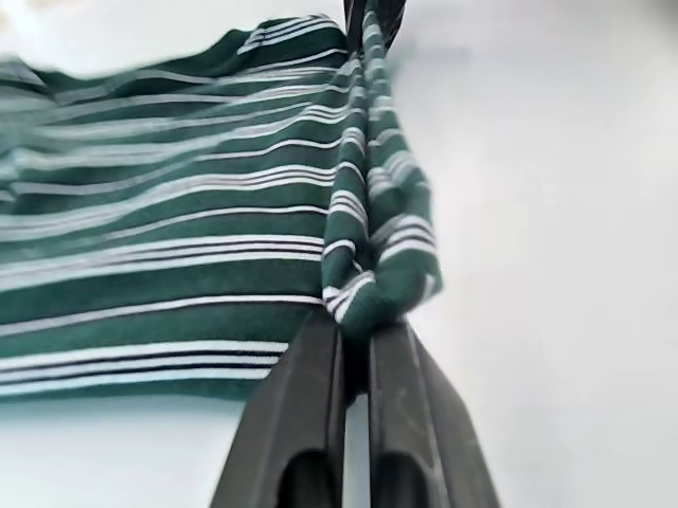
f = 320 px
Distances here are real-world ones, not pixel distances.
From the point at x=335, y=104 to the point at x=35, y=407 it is 7in.
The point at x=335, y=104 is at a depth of 6in.
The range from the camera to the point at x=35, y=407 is 4in.
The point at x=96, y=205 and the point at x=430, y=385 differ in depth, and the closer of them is the point at x=430, y=385.
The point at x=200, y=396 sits 4in from the camera.
